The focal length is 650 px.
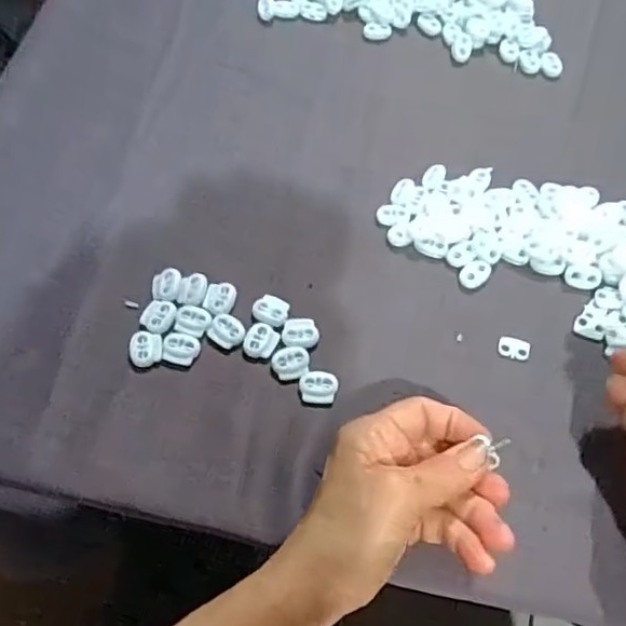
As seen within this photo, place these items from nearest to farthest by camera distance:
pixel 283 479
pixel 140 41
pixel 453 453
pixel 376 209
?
pixel 453 453, pixel 283 479, pixel 376 209, pixel 140 41

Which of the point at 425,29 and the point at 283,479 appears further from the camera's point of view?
the point at 425,29

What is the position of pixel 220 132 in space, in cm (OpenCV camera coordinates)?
(-6.8, -13.3, 48.4)

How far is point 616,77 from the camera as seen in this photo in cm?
52.1

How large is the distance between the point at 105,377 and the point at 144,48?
0.913 feet

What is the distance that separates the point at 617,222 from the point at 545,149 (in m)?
0.082

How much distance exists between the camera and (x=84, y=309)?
0.401 meters

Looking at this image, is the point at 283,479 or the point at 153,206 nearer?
the point at 283,479

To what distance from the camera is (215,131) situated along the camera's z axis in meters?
0.485

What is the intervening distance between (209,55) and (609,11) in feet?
1.085

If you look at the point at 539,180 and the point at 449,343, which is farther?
the point at 539,180

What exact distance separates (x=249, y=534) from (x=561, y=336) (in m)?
0.222

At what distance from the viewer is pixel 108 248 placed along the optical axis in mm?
425

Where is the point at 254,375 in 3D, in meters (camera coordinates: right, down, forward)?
(-0.035, 0.037, 0.384)

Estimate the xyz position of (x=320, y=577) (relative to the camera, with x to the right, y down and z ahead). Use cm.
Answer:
(0.3, 11.4, 27.8)

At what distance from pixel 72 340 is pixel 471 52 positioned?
14.66 inches

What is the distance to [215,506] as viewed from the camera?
1.155 ft

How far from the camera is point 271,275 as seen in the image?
1.370 feet

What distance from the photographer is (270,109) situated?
0.497 metres

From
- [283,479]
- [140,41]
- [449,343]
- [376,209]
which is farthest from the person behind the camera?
[140,41]

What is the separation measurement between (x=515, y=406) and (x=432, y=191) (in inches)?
6.23

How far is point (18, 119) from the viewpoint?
0.477 meters

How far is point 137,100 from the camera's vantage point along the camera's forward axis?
495mm
